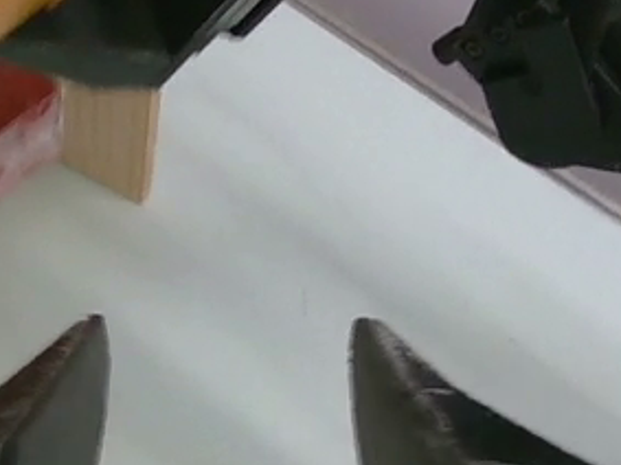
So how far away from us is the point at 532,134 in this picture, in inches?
11.1 inches

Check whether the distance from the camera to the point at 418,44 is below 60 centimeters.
no

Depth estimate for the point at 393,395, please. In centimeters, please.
10.8 centimeters

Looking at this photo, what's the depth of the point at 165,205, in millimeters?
648 millimeters

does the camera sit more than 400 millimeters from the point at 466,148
yes

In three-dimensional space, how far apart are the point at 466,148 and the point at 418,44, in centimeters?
14.2 centimeters

